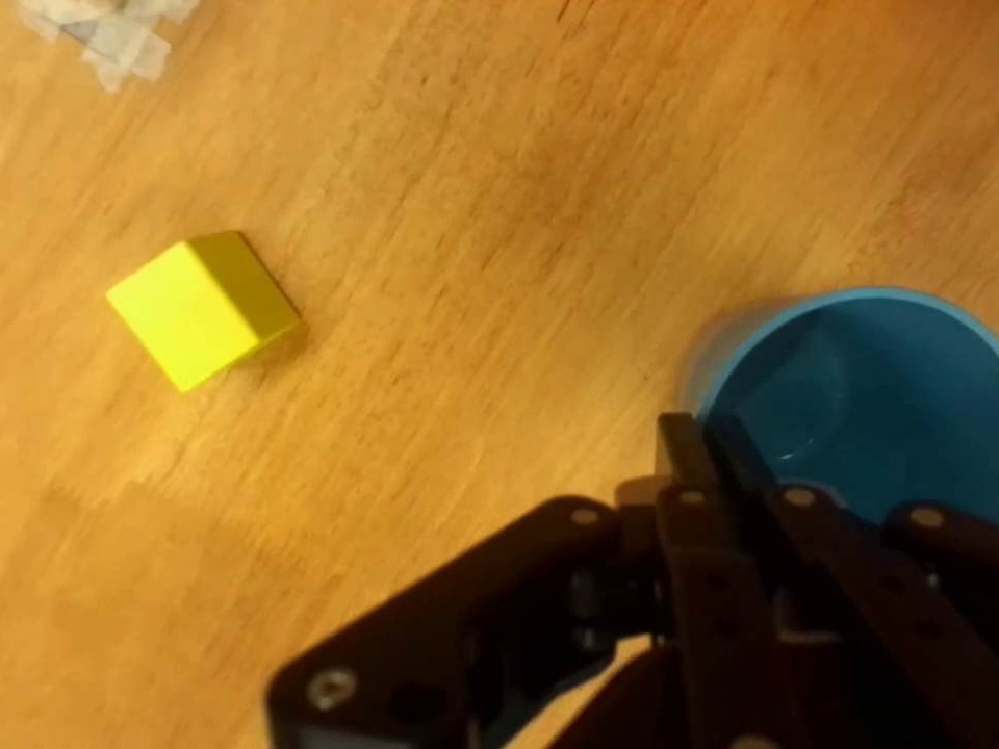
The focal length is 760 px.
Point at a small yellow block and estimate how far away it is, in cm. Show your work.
Location: (202, 305)
Opposite edges: (145, 346), (262, 267)
Size in the image = sqrt((262 - 145)^2 + (346 - 267)^2) = 141 px
True size: about 4.0 cm
Distance = focal length * true size / size in the image = 760 * 4.0 / 141 = 21.6 cm
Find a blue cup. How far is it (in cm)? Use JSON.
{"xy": [853, 383], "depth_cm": 23.0}
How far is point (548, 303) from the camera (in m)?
0.245
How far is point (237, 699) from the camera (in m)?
0.268
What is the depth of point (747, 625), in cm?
9.0
